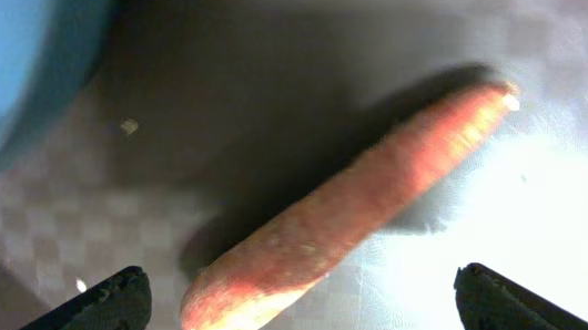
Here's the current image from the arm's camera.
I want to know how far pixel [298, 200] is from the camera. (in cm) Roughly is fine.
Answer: 13cm
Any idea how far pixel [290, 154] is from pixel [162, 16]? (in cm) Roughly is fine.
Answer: 6cm
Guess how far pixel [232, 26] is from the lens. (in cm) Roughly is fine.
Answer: 12cm
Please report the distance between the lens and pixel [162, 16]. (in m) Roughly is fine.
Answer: 0.12m
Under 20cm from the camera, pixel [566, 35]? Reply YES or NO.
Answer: YES
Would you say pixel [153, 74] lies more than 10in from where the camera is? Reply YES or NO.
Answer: NO
